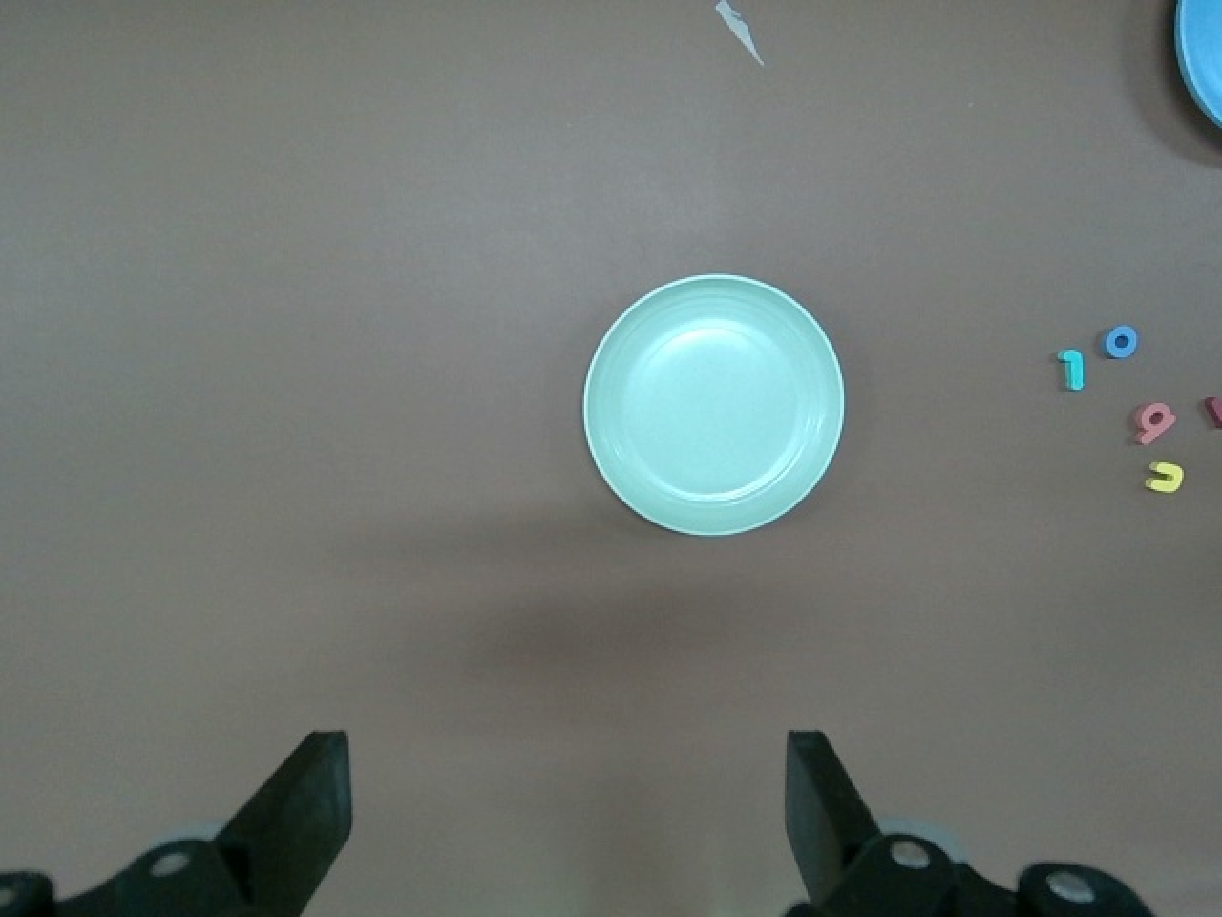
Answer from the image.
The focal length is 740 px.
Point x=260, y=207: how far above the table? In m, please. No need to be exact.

0.00

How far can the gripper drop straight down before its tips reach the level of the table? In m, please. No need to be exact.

0.43

